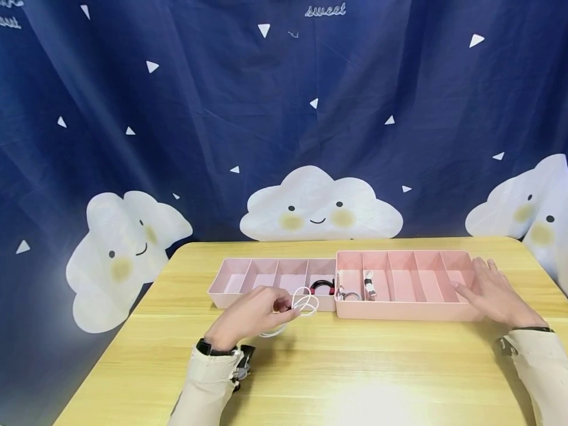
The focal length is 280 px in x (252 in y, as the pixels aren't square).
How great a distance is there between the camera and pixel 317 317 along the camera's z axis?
60.7 centimetres

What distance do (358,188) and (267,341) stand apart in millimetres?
453

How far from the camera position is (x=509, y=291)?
470mm

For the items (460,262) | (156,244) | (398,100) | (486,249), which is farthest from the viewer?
(156,244)

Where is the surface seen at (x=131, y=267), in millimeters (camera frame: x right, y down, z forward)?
(-369, 147, 735)

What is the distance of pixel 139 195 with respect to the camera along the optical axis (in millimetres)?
795

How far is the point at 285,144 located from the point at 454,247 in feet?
1.803

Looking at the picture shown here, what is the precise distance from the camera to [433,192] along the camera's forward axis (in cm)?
67.1

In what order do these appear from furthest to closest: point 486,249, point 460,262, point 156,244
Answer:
point 156,244 → point 486,249 → point 460,262

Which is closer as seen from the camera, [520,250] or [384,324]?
[384,324]

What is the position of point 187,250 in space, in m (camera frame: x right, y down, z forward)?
(-0.292, 0.129, 0.900)

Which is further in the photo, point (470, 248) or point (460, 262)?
point (470, 248)

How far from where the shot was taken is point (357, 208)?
746 millimetres

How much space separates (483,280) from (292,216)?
1.592ft

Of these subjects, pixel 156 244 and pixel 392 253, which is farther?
pixel 156 244

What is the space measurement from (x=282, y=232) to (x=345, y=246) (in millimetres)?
192

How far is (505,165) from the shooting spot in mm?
591

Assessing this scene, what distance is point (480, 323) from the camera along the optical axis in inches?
20.83

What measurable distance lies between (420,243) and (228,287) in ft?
1.817

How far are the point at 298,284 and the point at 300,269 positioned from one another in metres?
0.042

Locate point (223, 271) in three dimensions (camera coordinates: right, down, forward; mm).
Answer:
(-151, 164, 732)

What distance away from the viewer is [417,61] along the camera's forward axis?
1.693 feet

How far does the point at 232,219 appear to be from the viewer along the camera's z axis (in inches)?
32.41
